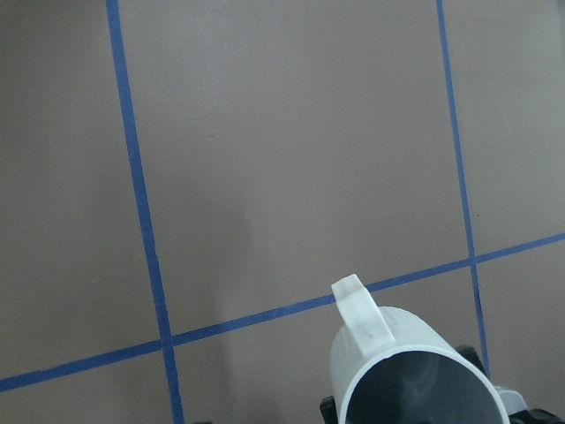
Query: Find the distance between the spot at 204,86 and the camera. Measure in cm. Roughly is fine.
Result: Around 40 centimetres
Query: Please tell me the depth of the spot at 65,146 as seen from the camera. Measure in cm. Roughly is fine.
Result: Around 35 centimetres
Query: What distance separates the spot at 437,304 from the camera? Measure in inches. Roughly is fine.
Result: Around 20 inches
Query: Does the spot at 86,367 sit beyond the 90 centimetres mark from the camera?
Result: No
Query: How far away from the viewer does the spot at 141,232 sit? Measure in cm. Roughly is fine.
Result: Around 37 centimetres
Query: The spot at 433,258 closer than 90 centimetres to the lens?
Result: Yes
